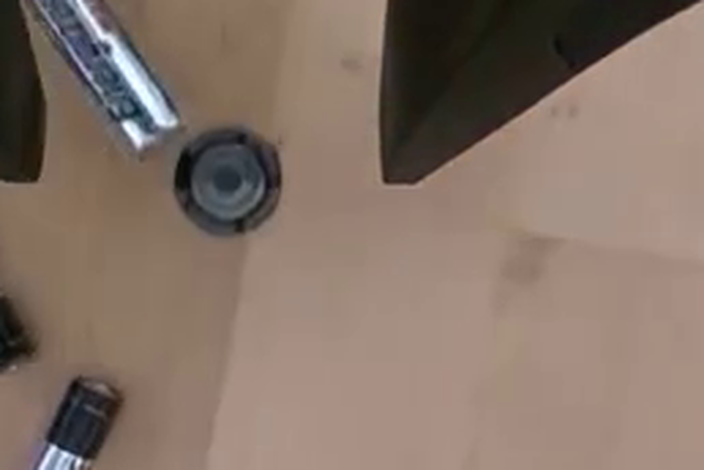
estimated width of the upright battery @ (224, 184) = 18 mm
